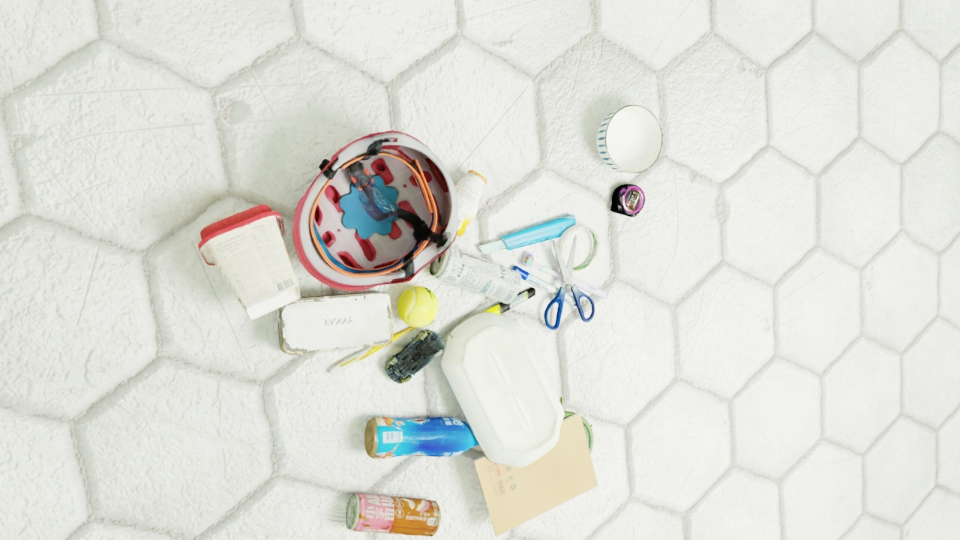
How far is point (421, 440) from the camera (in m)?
1.097
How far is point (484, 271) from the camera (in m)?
1.098
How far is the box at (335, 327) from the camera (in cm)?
104.3
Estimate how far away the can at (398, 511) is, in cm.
112.0
